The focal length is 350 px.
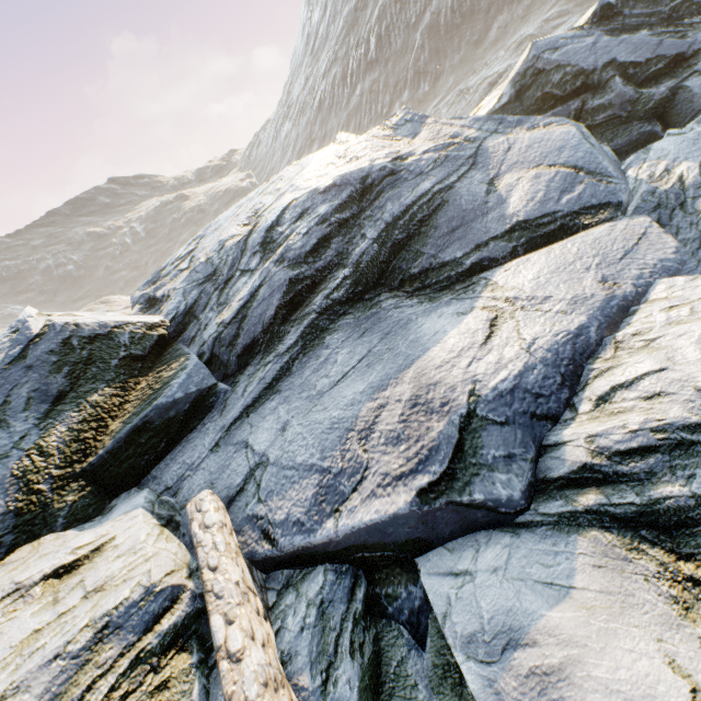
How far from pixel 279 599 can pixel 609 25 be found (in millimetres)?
21798

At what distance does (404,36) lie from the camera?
69.4 metres

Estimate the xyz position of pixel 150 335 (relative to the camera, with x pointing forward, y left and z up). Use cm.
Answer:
(1041, 594, 44)

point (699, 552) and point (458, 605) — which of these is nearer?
point (699, 552)

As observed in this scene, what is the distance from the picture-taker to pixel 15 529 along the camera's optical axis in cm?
621

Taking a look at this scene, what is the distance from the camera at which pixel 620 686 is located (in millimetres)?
3072

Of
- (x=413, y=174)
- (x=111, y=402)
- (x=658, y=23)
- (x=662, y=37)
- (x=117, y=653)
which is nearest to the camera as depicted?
(x=117, y=653)

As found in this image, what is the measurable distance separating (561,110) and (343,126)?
75199mm

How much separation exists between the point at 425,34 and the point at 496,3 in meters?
12.5

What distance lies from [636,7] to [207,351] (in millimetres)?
20530

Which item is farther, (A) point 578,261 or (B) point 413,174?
(B) point 413,174

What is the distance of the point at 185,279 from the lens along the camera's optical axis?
11984 millimetres

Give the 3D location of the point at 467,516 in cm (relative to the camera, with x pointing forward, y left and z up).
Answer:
(486, -162, -230)

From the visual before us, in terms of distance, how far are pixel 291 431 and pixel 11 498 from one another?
5.13 m

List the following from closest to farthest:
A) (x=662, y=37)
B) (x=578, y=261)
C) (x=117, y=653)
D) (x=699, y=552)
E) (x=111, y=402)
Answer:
(x=699, y=552), (x=117, y=653), (x=578, y=261), (x=111, y=402), (x=662, y=37)

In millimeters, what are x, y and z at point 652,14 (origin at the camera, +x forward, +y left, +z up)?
(13336, -11481, 12773)

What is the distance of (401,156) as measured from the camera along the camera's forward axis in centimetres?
1152

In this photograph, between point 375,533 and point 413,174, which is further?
point 413,174

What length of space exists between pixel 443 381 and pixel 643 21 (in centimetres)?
1792

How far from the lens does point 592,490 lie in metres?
4.32

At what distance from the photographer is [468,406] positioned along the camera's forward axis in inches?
212

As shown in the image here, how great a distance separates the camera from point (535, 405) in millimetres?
5230

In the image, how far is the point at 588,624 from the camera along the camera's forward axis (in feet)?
11.5
